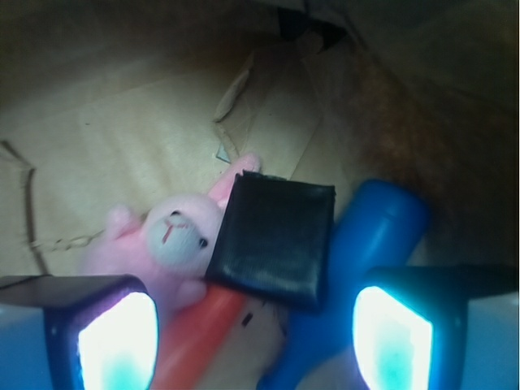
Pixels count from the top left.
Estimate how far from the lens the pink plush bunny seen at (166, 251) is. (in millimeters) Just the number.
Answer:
98
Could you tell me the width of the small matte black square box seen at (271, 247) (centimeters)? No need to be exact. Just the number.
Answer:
4
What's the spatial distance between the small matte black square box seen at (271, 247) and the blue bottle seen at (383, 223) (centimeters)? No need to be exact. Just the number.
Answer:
5
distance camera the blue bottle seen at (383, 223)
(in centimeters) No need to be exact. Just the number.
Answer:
10
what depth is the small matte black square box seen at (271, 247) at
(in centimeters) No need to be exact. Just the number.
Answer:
10
